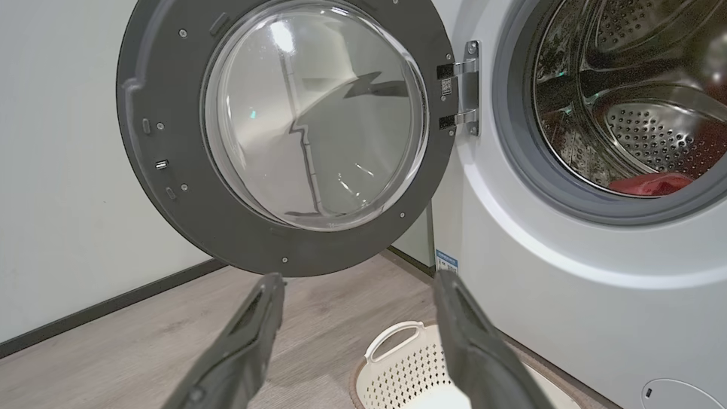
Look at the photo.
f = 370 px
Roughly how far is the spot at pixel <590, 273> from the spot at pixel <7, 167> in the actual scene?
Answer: 122.3 cm
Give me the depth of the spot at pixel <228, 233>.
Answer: 49.6 cm
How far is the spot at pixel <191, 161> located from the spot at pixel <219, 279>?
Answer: 76.3 cm
